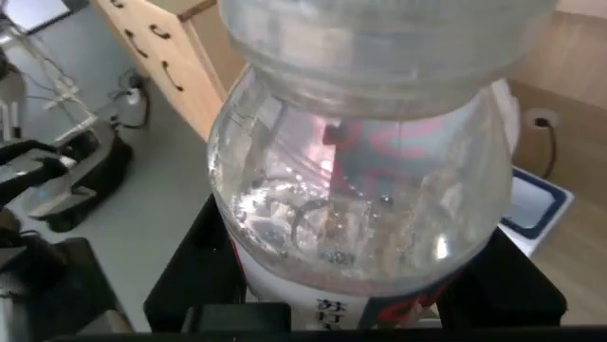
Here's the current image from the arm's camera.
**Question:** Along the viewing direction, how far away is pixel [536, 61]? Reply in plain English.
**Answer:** About 19.2 inches.

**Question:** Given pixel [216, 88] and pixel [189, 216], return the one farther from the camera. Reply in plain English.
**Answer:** Pixel [189, 216] is farther.

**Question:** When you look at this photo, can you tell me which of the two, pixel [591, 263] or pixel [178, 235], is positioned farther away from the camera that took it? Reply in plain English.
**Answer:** Looks like pixel [178, 235].

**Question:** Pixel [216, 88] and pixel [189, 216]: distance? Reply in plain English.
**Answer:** About 31.9 inches.

